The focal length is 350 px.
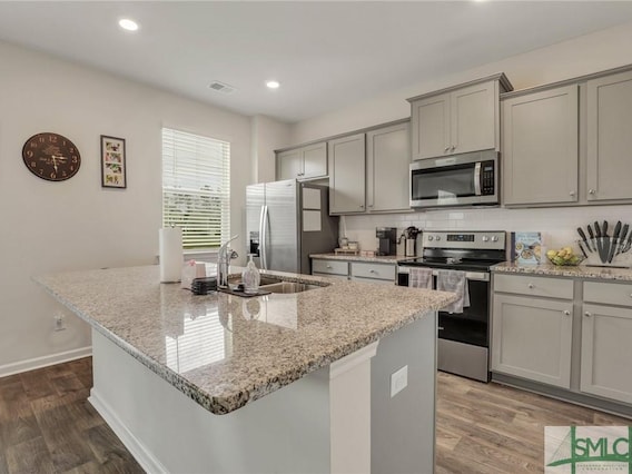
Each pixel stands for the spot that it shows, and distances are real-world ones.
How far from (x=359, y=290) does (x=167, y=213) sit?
9.53 ft

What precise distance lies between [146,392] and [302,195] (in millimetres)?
2525

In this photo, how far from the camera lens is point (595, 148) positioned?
2521mm

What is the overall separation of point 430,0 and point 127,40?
2311 millimetres

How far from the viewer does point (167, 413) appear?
156 cm

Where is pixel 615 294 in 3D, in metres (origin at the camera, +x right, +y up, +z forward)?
(1.86, -0.36, 2.22)

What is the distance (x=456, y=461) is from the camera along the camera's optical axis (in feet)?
5.94

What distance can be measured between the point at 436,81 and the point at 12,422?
4392mm

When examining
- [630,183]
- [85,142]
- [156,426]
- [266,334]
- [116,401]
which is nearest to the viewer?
[266,334]

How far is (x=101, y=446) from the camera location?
187cm

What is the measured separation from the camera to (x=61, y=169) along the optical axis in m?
3.00

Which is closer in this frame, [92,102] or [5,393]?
[5,393]

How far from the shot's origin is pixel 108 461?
5.78 ft

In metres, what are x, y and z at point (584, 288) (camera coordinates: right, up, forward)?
(1.75, -0.34, 2.33)

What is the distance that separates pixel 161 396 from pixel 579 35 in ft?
12.7

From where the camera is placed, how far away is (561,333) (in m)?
2.42

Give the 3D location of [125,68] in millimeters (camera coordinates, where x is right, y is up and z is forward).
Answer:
(-1802, 1588, 3186)

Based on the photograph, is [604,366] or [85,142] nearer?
[604,366]

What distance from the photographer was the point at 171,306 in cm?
133

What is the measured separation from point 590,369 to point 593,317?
348 mm

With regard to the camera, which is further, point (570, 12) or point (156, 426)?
point (570, 12)

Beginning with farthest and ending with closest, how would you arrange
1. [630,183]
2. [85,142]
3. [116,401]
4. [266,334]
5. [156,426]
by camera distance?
[85,142] > [630,183] > [116,401] > [156,426] > [266,334]

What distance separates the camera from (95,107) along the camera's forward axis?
3209 millimetres
